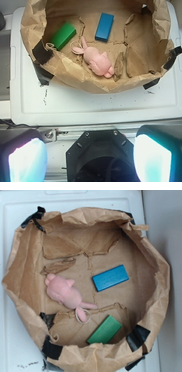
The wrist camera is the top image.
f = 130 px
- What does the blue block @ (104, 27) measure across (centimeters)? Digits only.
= 3.0
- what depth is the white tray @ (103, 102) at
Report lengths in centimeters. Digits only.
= 28.4
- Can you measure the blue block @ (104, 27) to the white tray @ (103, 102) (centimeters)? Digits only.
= 17.2
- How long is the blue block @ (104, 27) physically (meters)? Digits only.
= 0.065
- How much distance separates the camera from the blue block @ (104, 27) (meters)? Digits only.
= 0.279
